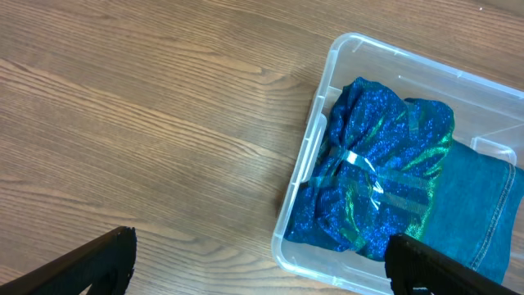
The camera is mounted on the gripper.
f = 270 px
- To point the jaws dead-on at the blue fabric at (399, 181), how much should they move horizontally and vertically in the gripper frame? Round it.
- right: 16 centimeters and down: 10 centimeters
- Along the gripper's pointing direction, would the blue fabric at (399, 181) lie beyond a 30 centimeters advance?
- no
